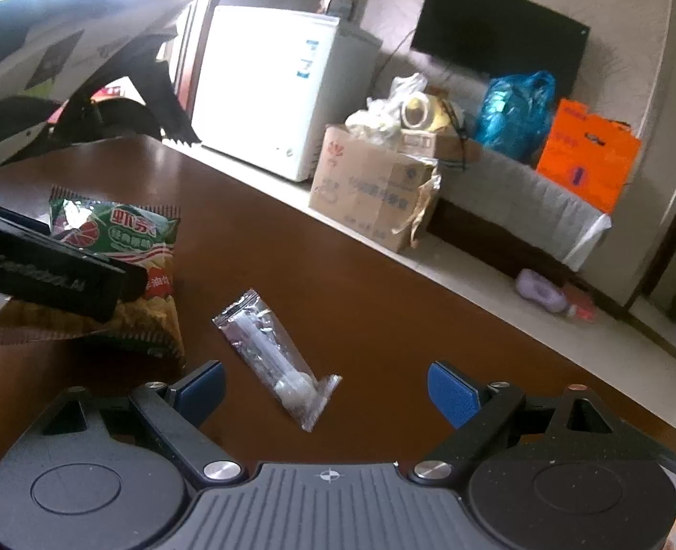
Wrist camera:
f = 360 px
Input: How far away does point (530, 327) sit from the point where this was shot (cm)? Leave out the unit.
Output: 122.3
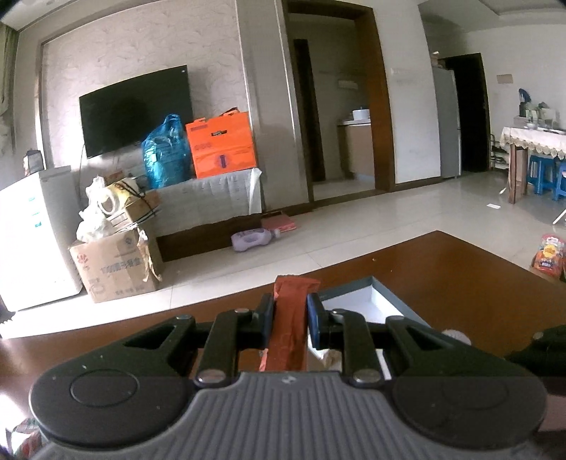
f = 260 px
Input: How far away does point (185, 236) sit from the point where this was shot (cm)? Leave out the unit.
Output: 166.7
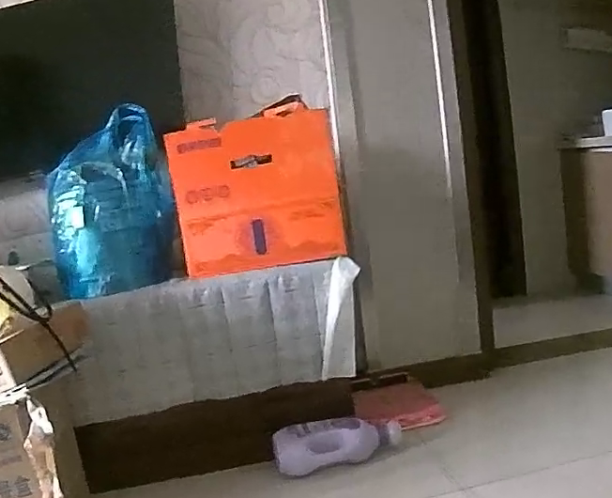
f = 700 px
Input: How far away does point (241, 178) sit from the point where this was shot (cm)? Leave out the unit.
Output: 170.3
